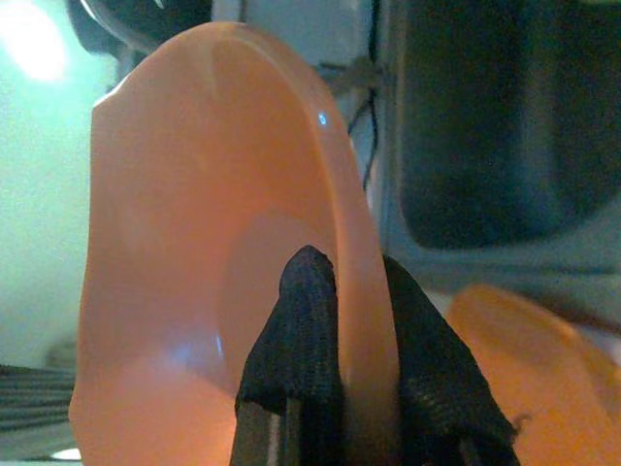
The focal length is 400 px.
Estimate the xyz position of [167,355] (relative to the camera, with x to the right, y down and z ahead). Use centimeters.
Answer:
(-7.1, 5.8, 19.2)

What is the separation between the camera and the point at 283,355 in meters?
0.06

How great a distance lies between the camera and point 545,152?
429 mm

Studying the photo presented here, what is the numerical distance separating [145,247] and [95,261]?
2.6 cm

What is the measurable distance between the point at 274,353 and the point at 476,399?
3.1cm

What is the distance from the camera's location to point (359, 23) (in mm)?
570

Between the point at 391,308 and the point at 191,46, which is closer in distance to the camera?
the point at 391,308

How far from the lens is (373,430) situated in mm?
58

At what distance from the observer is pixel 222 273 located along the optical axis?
179 millimetres

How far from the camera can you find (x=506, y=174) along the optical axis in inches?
17.67

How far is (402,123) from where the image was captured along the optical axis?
47.0 cm

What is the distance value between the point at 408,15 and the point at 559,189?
0.27m

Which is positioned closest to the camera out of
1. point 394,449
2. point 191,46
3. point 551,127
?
point 394,449

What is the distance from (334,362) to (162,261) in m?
0.15

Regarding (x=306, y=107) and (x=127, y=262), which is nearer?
(x=306, y=107)

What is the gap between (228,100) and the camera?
0.377 ft

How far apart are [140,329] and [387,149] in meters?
0.39

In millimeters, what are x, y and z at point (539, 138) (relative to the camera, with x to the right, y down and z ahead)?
(256, -112, 436)

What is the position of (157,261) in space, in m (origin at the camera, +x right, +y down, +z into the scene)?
(-0.075, 0.012, 0.191)

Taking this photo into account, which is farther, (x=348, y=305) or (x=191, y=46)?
(x=191, y=46)

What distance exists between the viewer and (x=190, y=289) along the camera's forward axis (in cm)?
18.9

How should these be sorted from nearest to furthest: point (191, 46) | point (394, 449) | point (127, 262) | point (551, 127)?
point (394, 449) → point (191, 46) → point (127, 262) → point (551, 127)

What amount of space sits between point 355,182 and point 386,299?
0.02 meters
